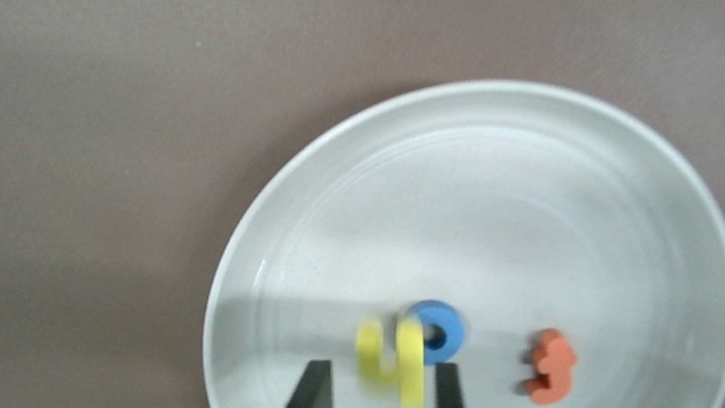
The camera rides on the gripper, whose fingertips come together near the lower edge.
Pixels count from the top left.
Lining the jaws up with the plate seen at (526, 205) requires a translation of 5.2 cm right and 5.6 cm up.
